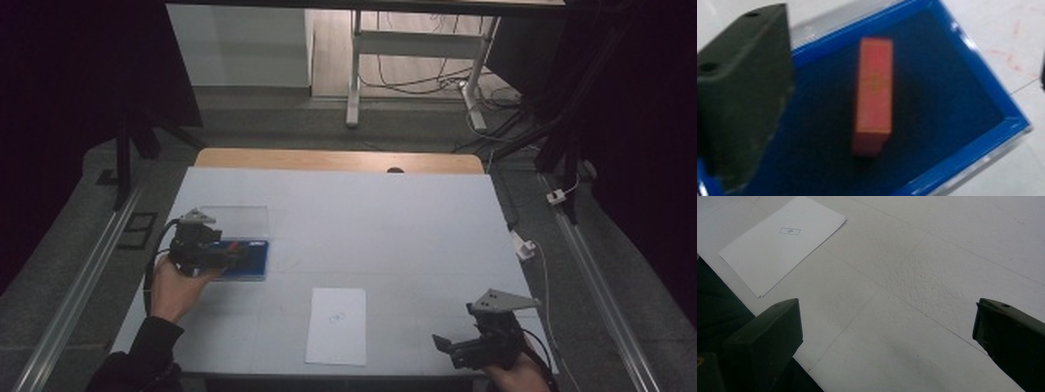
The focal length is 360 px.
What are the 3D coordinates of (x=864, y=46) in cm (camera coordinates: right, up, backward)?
(-0.2, 1.8, -12.2)

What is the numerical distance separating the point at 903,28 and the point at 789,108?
6.5 cm

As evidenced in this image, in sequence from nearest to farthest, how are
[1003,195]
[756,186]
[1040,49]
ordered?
[756,186] → [1003,195] → [1040,49]

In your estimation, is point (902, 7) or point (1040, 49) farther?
point (1040, 49)

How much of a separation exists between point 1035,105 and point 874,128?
4.21 inches

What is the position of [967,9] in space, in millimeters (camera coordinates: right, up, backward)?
(55, 51, -194)

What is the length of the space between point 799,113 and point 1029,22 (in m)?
0.138

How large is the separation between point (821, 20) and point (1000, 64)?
0.319ft

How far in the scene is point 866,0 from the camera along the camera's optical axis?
0.190 meters

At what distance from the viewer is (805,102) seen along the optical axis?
15.5cm

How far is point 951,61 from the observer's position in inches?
6.55

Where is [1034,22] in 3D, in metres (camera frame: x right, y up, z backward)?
(0.095, 0.044, -0.196)

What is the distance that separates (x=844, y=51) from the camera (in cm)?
16.4

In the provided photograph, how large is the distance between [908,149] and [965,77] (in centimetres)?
4.4

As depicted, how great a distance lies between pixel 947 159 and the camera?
5.94 inches

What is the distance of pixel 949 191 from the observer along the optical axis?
16.2 cm

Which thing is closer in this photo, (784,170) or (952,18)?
(784,170)

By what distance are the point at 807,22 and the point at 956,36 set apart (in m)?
0.076

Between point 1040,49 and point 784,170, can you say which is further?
point 1040,49

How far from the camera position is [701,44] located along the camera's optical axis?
0.570 ft

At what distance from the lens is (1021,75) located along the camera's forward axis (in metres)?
0.184

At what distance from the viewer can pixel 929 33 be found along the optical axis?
0.170 m

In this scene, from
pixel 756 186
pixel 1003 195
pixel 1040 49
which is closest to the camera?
pixel 756 186
